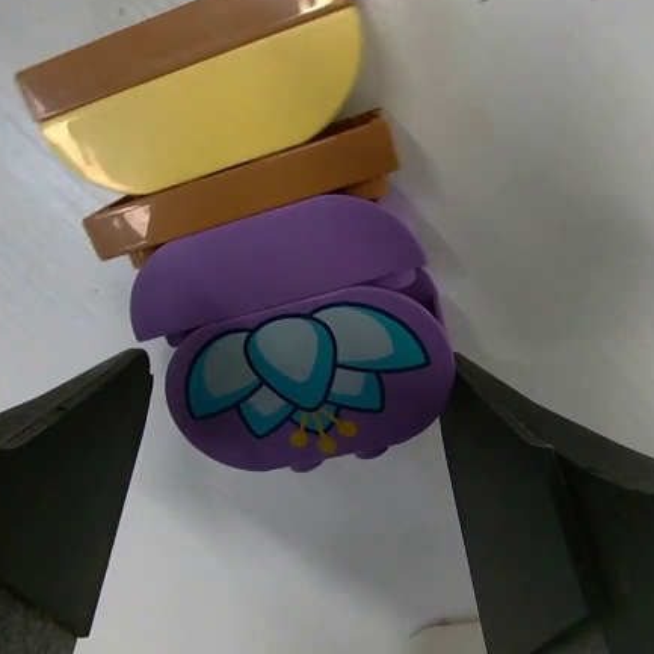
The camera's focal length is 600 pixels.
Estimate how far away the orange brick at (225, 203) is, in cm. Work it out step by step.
Real size ≈ 6.2 cm
Edges: (95, 247), (395, 147)
Size in the image = sqrt((395 - 95)^2 + (247 - 147)^2) = 316 px
Depth = focal length * real size / size in the image = 600 * 6.2 / 316 = 11.8 cm
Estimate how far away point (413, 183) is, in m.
0.14
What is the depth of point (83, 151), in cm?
11.2
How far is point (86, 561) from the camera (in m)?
0.11
